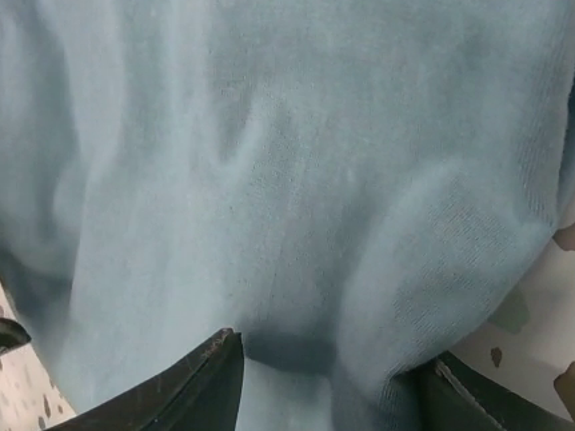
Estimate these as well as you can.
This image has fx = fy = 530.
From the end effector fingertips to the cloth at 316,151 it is 5.2 centimetres.
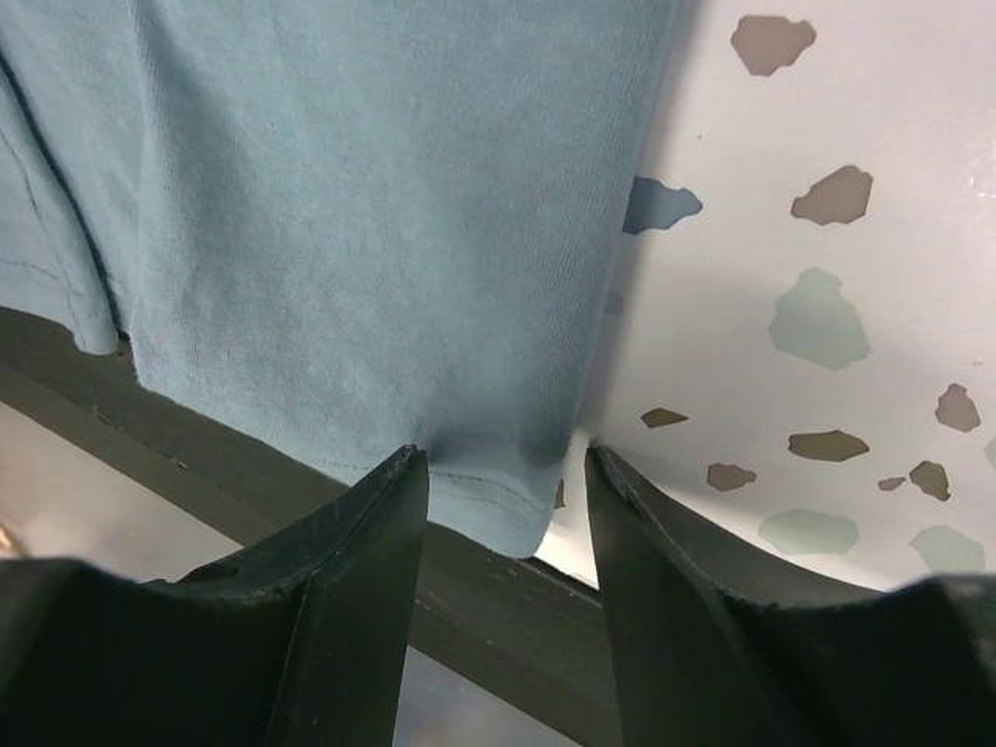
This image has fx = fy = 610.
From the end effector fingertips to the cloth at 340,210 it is 6.8 centimetres.
